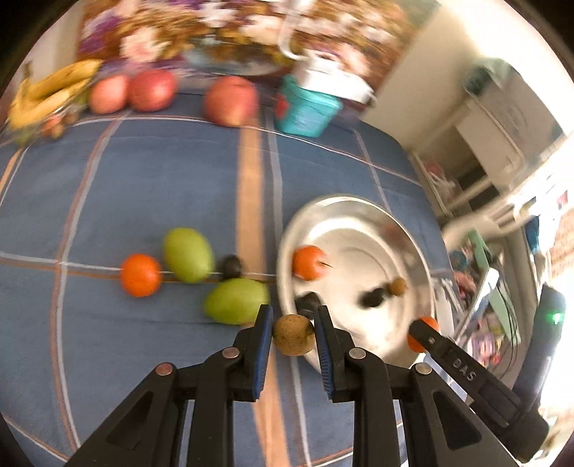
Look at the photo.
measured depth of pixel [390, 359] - 23.1 cm
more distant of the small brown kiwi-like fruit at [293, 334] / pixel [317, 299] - pixel [317, 299]
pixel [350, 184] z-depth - 32.7 cm
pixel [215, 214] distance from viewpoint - 22.0 cm
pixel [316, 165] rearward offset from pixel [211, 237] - 10.1 cm
